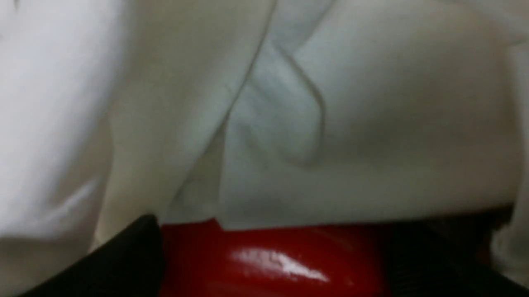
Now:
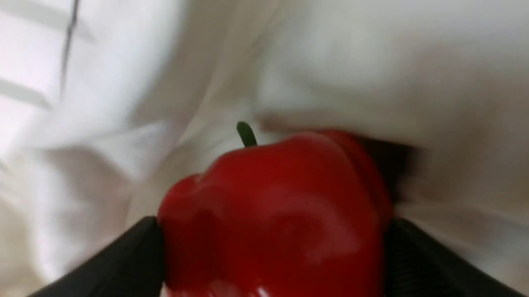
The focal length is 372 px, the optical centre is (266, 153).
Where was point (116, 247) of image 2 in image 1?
on the gripper
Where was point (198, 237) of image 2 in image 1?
moved
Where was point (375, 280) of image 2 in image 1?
on the gripper
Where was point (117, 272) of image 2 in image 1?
on the gripper
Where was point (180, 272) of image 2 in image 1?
moved
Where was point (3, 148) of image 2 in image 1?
out of view
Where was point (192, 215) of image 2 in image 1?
moved
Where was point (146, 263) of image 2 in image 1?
on the gripper
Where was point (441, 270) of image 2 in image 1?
on the gripper
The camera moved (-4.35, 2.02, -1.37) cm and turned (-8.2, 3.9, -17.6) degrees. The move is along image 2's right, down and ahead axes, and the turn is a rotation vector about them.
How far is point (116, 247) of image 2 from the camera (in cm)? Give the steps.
Match in image 1: it moves with the camera, so can't triangulate
Depth by eye ≈ 9.5 cm
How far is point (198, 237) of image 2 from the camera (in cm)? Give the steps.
Match in image 1: it moved, so can't triangulate
Depth by eye ≈ 10.2 cm
